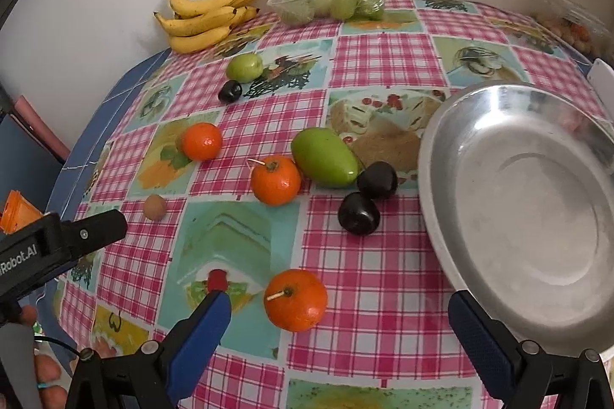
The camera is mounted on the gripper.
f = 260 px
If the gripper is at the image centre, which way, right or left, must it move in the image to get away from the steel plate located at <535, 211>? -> Left.
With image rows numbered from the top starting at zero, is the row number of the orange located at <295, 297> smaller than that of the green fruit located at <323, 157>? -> No.
